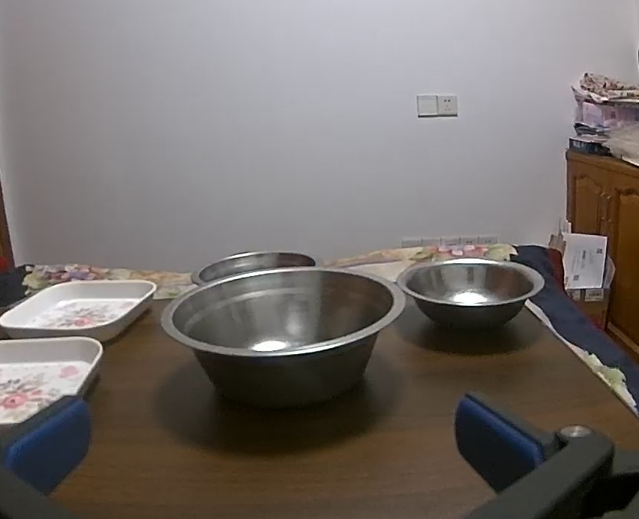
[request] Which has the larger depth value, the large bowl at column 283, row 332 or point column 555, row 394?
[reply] The large bowl at column 283, row 332
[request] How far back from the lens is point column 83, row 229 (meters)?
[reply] Roughly 2.39 meters
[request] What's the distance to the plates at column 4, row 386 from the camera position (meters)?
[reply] Roughly 0.39 meters
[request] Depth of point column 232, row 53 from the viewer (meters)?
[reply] Roughly 2.19 meters
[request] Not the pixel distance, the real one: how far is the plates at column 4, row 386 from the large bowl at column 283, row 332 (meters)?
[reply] Roughly 0.24 meters
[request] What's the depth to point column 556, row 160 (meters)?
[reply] Roughly 2.29 meters
